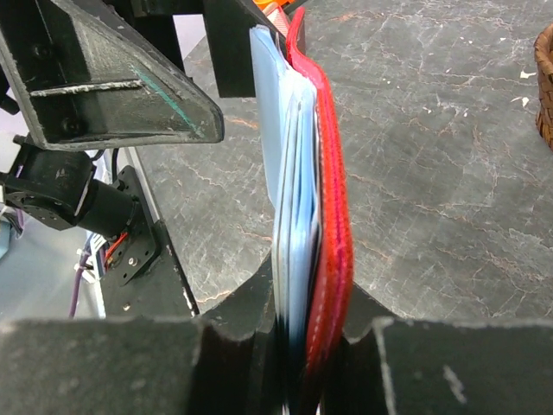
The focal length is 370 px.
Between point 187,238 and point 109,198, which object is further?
point 109,198

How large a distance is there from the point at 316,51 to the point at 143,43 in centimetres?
33.8

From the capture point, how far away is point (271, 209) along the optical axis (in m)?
0.377

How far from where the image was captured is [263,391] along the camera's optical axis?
0.066 m

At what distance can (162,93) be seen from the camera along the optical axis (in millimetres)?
144

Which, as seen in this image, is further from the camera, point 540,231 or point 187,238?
point 187,238

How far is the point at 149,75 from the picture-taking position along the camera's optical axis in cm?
14.3

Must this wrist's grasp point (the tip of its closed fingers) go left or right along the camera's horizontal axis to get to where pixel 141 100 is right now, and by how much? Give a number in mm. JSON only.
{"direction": "left", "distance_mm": 63}

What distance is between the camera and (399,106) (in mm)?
335

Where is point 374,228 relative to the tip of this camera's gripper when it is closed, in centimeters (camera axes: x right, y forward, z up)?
(7.0, 15.0, 0.0)

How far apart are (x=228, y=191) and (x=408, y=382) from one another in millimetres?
405

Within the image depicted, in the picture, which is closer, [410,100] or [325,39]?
[410,100]

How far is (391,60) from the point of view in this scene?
0.364 m

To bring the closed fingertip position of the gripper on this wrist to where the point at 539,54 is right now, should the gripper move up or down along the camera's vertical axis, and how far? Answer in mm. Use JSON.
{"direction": "up", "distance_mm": 101}

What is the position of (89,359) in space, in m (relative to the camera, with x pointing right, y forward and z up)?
(-0.016, 0.033, -0.013)

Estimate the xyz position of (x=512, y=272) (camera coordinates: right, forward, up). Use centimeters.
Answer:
(15.1, 22.6, -4.2)

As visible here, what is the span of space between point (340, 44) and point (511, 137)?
0.754ft

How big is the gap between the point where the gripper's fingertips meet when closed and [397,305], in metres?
0.147

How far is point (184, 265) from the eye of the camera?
1.379 feet

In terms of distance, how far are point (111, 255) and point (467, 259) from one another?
426 millimetres

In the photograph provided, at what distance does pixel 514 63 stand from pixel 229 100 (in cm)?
33.8

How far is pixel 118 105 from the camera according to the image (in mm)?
156

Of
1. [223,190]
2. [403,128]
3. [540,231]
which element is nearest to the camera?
[540,231]

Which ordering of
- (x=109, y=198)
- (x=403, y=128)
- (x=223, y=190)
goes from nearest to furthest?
1. (x=403, y=128)
2. (x=223, y=190)
3. (x=109, y=198)

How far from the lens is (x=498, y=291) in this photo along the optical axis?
0.227 metres

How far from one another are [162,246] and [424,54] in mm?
355

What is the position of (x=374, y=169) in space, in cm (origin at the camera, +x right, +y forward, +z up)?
(8.7, 32.3, 3.4)
